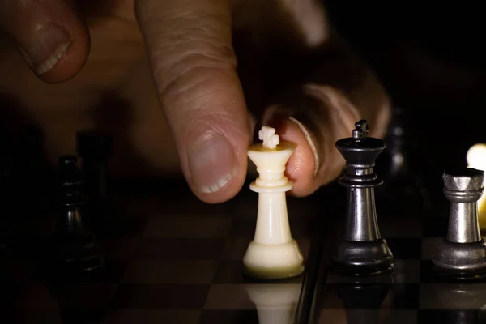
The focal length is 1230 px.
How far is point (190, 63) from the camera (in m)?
0.34
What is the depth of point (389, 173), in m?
0.39
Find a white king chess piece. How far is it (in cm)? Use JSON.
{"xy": [272, 212], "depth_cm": 31.0}
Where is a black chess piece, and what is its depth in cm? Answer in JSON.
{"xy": [360, 207], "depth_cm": 30.7}
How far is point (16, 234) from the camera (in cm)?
34.7
